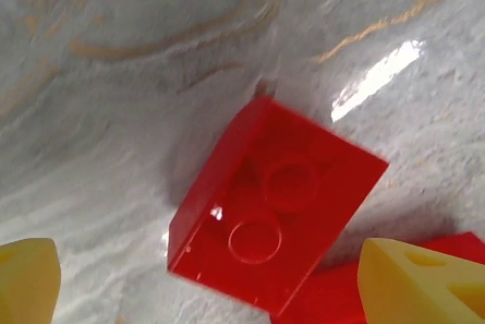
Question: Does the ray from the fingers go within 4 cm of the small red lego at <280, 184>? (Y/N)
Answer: Y

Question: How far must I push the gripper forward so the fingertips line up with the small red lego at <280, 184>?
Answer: 10 mm

